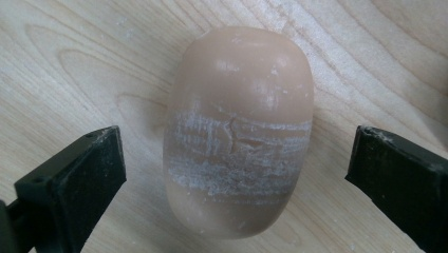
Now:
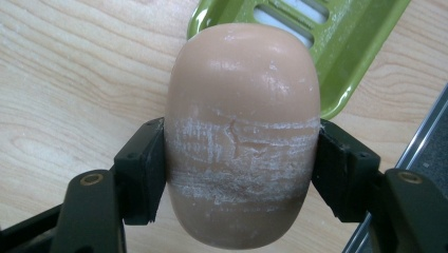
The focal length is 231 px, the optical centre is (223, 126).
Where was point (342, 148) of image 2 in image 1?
on the gripper
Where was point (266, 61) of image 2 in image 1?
moved
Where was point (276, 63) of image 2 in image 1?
moved
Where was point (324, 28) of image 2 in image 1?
out of view
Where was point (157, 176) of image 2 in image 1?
on the gripper
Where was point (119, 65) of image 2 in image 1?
[342, 68]
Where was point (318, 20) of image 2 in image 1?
out of view
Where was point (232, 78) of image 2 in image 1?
moved
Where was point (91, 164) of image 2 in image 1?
hidden
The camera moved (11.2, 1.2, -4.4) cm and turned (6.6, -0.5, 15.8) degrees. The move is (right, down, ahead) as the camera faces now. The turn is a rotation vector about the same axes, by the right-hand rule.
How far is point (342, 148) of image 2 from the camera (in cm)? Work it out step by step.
In image 1: it moves with the camera, so can't triangulate
Depth ≈ 7.1 cm
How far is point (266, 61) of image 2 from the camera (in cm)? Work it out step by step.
In image 1: it moved, so can't triangulate
Depth ≈ 6.7 cm
